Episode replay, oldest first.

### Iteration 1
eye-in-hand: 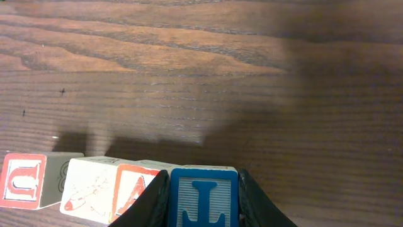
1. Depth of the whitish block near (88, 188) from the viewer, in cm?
10.8 cm
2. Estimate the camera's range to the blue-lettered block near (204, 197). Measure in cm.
8.3 cm
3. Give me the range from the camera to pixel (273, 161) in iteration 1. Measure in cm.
12.0 cm

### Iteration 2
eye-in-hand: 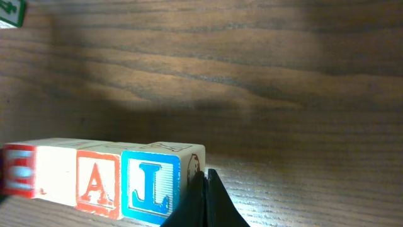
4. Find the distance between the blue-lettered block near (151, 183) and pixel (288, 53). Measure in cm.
11.0 cm
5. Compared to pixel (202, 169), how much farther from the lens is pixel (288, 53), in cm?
2.5 cm

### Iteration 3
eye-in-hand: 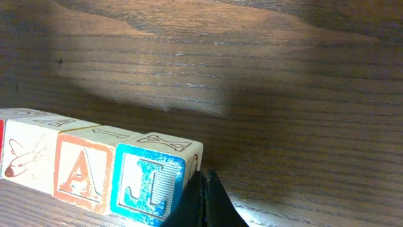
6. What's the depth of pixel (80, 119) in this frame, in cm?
12.1 cm
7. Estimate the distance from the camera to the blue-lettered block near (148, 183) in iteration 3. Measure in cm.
7.8 cm
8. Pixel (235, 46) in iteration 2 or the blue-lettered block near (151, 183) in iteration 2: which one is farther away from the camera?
Pixel (235, 46) in iteration 2
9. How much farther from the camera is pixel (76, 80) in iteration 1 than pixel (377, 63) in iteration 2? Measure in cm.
4.1 cm
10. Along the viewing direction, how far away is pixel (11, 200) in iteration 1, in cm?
11.6 cm
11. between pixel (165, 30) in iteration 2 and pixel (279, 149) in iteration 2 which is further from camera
Pixel (165, 30) in iteration 2
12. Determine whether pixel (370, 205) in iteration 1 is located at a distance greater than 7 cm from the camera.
Yes
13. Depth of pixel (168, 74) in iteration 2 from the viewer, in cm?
14.9 cm
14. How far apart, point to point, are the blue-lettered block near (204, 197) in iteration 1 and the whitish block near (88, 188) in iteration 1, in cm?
6.6 cm
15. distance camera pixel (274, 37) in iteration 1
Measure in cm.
13.2 cm
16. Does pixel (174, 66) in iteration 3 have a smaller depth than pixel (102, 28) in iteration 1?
Yes
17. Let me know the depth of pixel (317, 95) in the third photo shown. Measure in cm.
9.1 cm
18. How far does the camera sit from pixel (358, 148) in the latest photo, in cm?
8.8 cm
